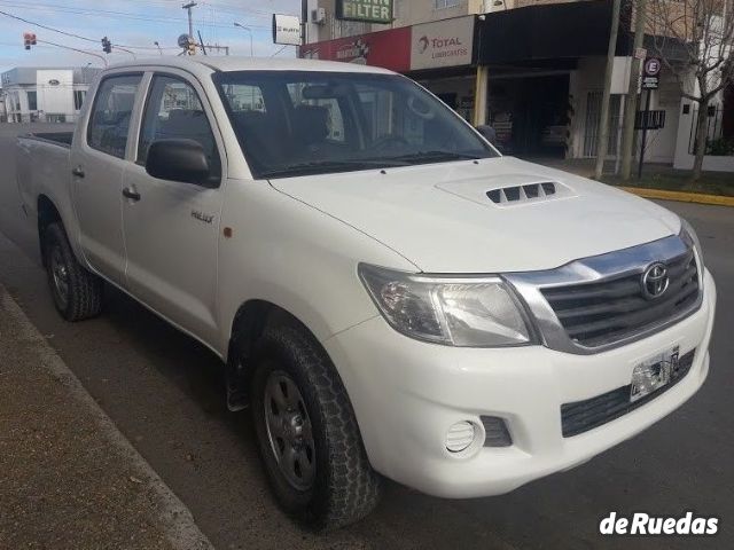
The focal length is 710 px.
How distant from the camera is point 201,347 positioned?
194 inches

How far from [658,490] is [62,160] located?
14.5ft

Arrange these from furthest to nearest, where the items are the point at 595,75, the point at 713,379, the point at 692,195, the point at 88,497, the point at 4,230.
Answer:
the point at 595,75, the point at 692,195, the point at 4,230, the point at 713,379, the point at 88,497

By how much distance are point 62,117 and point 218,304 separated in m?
84.8

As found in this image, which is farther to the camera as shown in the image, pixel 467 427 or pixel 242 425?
pixel 242 425

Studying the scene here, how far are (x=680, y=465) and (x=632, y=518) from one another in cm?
58

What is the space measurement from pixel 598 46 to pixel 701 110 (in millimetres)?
3953

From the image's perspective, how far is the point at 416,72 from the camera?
82.3 feet

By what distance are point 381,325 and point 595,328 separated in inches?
28.8

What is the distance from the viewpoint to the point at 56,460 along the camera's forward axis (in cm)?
334

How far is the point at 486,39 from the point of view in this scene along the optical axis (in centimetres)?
2078

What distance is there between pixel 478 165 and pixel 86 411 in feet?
8.11

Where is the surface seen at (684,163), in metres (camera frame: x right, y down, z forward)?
(8.72, -3.08, 19.62)

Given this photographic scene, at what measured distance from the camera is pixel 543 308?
2307 mm

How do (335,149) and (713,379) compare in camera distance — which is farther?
(713,379)

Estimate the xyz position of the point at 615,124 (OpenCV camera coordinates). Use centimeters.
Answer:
(772, -469, 2219)

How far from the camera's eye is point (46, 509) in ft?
9.68

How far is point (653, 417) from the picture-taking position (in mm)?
2668

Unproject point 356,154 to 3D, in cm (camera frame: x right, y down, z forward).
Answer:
(-6, -61, 361)

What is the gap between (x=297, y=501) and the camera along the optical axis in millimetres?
2840

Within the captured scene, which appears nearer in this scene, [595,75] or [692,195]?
[692,195]

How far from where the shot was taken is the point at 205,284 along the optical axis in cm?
333

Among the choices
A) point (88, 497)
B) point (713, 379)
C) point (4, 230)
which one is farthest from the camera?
point (4, 230)
